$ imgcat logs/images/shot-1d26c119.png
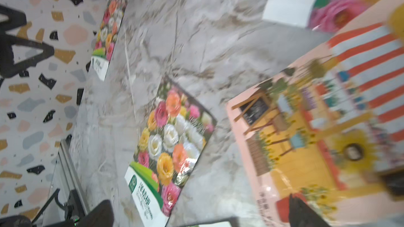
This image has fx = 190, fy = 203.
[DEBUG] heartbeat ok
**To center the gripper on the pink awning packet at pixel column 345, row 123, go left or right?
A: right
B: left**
A: right

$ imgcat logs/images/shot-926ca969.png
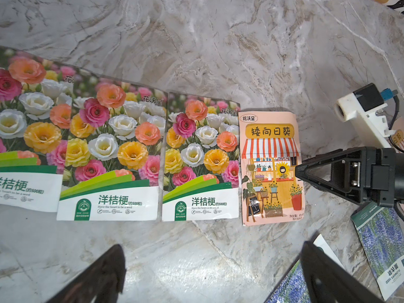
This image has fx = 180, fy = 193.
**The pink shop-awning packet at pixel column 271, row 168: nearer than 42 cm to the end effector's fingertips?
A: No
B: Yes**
B: Yes

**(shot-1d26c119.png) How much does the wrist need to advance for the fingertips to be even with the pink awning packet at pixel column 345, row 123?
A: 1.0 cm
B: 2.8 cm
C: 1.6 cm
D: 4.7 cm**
D: 4.7 cm

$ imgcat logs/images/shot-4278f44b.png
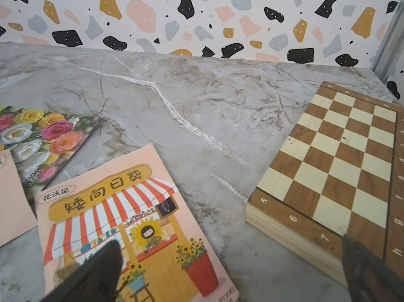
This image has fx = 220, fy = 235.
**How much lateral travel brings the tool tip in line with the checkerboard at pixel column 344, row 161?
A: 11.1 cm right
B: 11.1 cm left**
A: 11.1 cm right

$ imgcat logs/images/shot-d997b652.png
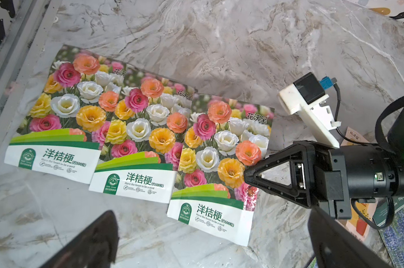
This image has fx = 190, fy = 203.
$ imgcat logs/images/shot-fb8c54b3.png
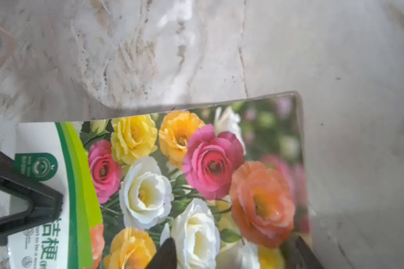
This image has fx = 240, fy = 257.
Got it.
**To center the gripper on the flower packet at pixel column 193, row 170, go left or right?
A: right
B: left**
B: left

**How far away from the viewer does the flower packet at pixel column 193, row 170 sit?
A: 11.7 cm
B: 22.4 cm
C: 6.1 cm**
A: 11.7 cm

